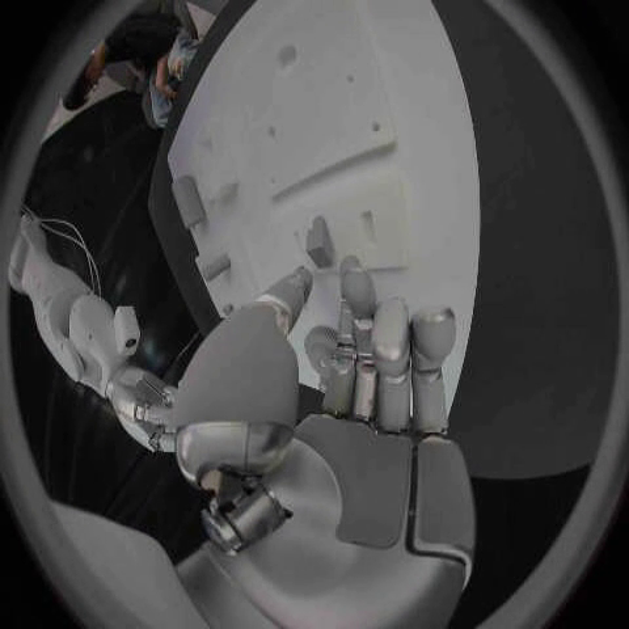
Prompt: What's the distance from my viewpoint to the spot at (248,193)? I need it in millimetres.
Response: 164 millimetres

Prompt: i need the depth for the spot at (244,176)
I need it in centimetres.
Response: 15.5 centimetres

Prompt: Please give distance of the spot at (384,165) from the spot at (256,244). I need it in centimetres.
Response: 15.0 centimetres

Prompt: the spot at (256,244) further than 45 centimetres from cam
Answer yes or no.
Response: no

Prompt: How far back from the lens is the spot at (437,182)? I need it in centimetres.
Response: 8.5 centimetres

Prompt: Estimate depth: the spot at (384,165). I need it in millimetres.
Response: 98 millimetres

